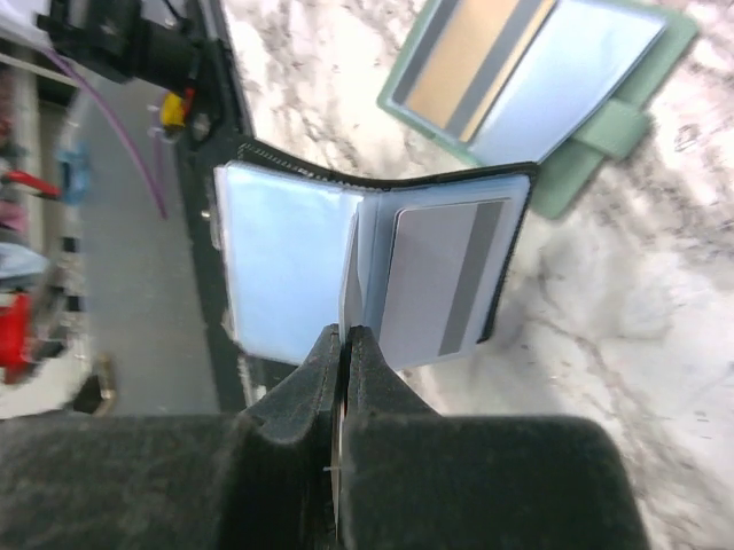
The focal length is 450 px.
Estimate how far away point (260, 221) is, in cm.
18.0
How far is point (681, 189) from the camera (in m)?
0.20
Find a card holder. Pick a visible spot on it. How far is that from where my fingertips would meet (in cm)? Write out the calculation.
Where the fingertips would meet: pixel (353, 337), depth ≈ 14.9 cm
Card holder: pixel (312, 234), depth ≈ 17.5 cm
Forward = object depth - fingertip depth = 17.5 - 14.9 = 2.6 cm
Right of the fingertips ≈ -1.7 cm
Down from the fingertips ≈ -3.7 cm
Distance = √(forward² + right² + down²) = √(2.6² + (-1.7)² + (-3.7)²) = 4.8 cm
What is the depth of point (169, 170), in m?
0.56
